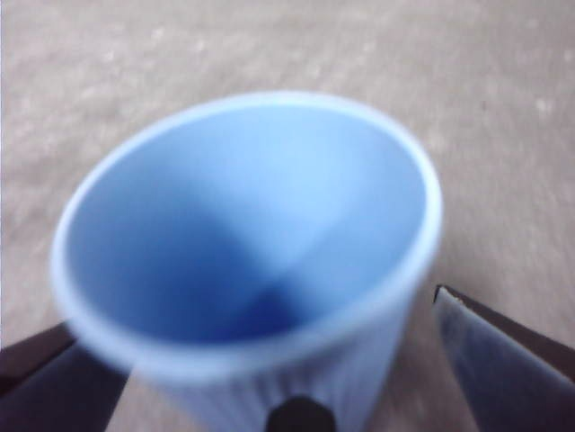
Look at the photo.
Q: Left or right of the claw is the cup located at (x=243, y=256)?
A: Left.
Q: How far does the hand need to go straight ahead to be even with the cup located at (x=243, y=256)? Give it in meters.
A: 0.012 m.
